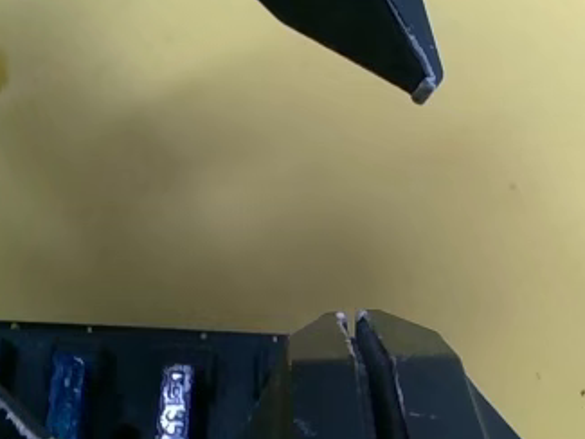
- measured depth of point <42, 241>: 15cm.
- point <411, 256> vs point <38, 367> nearer: Point <38, 367>.
- point <337, 427> distance from viewpoint: 7cm.
- point <407, 33> observed depth: 11cm.
- point <425, 353> camera depth: 8cm.
- measured depth of point <272, 159>: 16cm.
